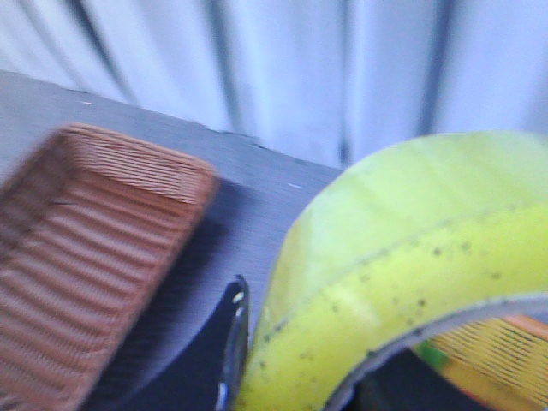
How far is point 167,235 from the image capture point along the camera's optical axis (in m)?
0.48

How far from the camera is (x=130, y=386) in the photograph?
39.8 cm

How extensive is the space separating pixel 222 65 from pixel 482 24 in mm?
283

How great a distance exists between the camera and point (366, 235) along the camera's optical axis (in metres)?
0.07

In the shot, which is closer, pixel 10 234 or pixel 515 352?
pixel 515 352

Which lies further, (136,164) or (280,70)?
(136,164)

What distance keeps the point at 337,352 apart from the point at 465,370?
0.37 metres

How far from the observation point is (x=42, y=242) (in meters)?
0.49

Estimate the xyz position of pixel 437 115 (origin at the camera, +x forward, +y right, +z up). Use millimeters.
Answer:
(433, 165, 84)

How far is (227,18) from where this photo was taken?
449mm

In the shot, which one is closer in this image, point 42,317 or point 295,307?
point 295,307

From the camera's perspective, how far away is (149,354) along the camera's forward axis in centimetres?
41.6

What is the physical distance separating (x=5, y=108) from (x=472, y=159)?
76.3 cm

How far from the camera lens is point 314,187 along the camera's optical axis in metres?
0.53

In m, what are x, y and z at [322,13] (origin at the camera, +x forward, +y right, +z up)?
(0.382, 0.041, 0.166)

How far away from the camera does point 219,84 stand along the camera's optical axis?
1.741 feet

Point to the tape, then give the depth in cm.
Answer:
(402, 274), 5.8 cm

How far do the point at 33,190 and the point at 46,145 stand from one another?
0.06 metres
